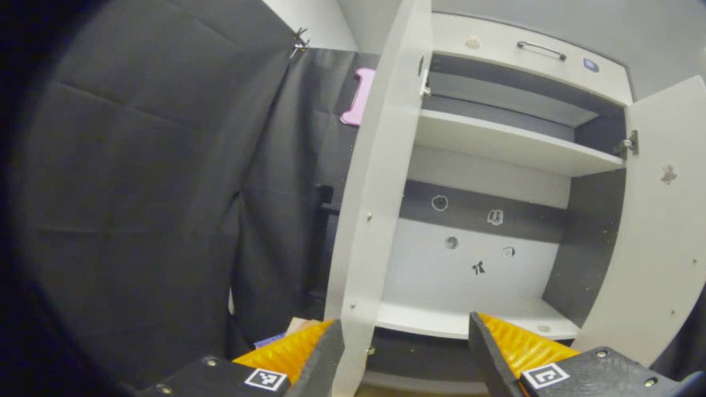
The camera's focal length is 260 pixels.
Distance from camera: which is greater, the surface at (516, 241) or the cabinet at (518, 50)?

The surface at (516, 241).

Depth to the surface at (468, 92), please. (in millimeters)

583 millimeters.

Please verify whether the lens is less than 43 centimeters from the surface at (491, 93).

No.

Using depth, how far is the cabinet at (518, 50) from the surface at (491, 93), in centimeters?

18.2 centimeters.

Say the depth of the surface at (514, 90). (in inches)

18.9 inches.

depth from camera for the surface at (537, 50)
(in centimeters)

35.1 centimeters.

